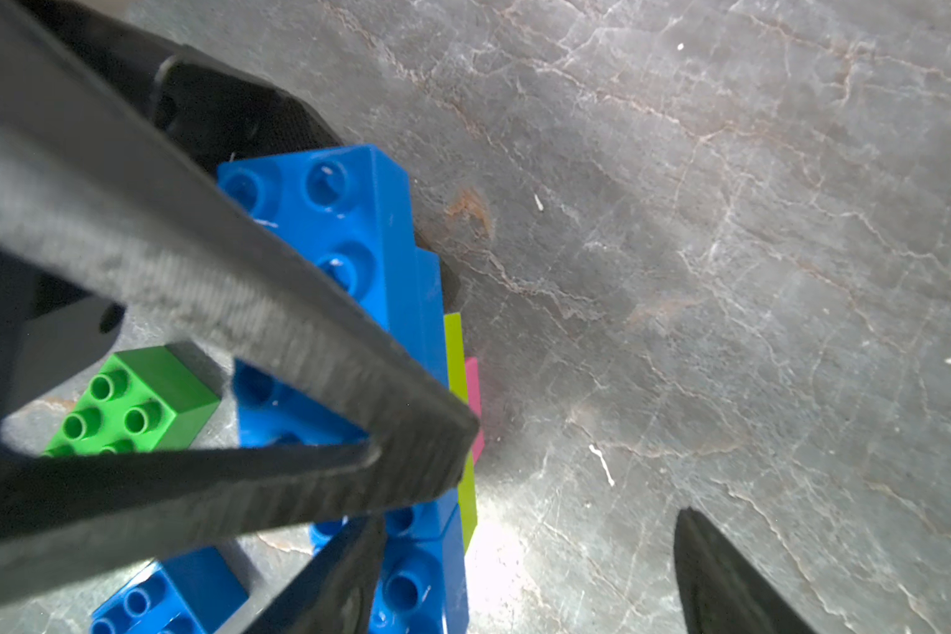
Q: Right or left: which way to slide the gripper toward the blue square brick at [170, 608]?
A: left
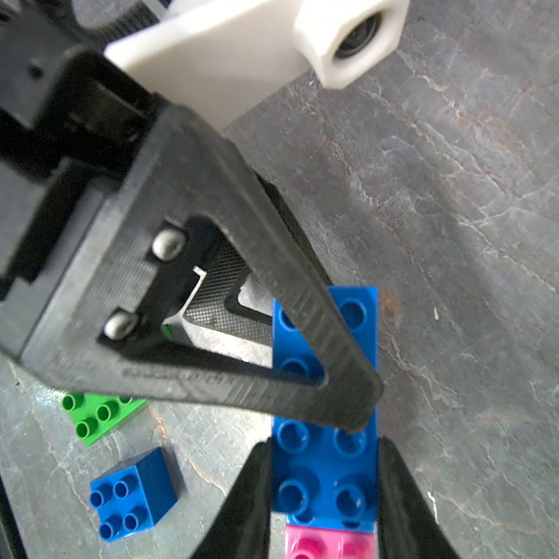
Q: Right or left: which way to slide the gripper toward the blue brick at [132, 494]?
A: left
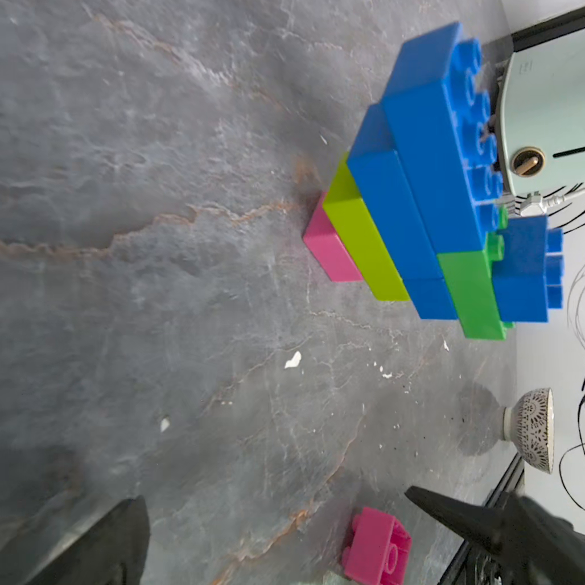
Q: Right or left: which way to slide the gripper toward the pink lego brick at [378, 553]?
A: right
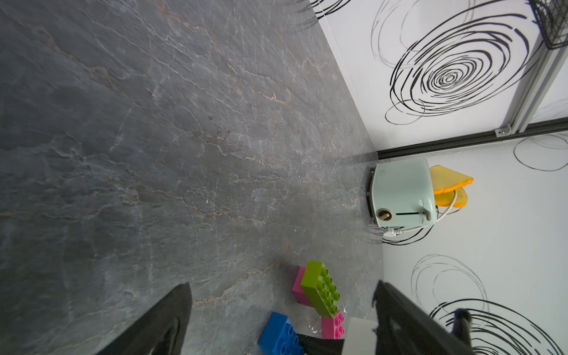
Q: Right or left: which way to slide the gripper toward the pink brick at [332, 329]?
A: right
